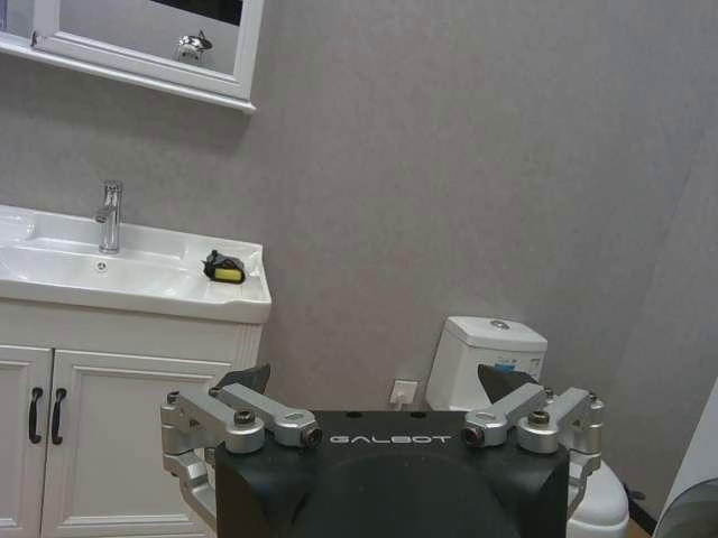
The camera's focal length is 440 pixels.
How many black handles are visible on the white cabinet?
There are two black handles visible on the white cabinet.
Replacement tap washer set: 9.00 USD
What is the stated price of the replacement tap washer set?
The stated price of the replacement tap washer set is 9.00 USD.
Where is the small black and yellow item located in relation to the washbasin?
The small black and yellow item is on the right-hand side of the washbasin's top surface.
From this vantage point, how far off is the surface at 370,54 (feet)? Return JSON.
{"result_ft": 4.1}
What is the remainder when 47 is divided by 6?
The remainder is 5.
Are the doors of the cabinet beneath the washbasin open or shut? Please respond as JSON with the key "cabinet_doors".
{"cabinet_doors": "shut"}
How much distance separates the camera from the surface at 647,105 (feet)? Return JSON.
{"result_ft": 5.0}
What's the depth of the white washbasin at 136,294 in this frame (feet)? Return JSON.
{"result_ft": 2.7}
